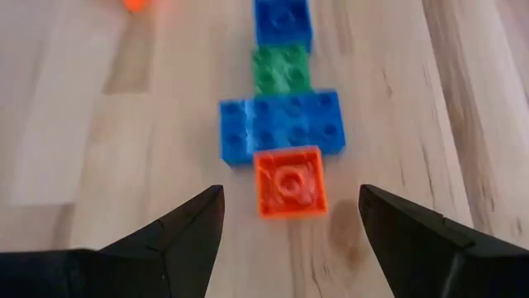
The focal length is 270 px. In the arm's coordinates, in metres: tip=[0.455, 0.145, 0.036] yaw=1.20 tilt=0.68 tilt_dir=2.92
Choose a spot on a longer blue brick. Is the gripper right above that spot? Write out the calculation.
Longer blue brick: at (281, 124)
Spot straight below the gripper: (296, 201)
Offset right in the picture: about -0.007 m
Offset up in the picture: about 0.039 m
Picture right, in the arm's axes = (cos(yaw), sin(yaw)) = (cos(1.20), sin(1.20)) = (0.362, 0.932)
Picture up, in the arm's axes = (-sin(yaw), cos(yaw)) = (-0.932, 0.362)
Move = offset right * picture right + offset up * picture up = -0.007 * (0.362, 0.932) + 0.039 * (-0.932, 0.362) = (-0.039, 0.008) m
Target = tip + move = (0.455, 0.145) + (-0.039, 0.008) = (0.416, 0.153) m
Distance to move = sqrt((-0.039)^2 + 0.008^2) = 0.040 m
Lined up (within 0.02 m)? 0.040 >= 0.02, so no
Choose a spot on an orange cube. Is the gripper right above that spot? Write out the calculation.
Orange cube: at (288, 182)
Spot straight below the gripper: (296, 201)
Offset right in the picture: about -0.004 m
Offset up in the picture: about 0.009 m
Picture right, in the arm's axes = (cos(yaw), sin(yaw)) = (cos(1.20), sin(1.20)) = (0.362, 0.932)
Picture up, in the arm's axes = (-sin(yaw), cos(yaw)) = (-0.932, 0.362)
Move = offset right * picture right + offset up * picture up = -0.004 * (0.362, 0.932) + 0.009 * (-0.932, 0.362) = (-0.010, 0.000) m
Target = tip + move = (0.455, 0.145) + (-0.010, 0.000) = (0.445, 0.145) m
Distance to move = sqrt((-0.010)^2 + 0.000^2) = 0.010 m
Lined up (within 0.02 m)? 0.010 < 0.02, so yes
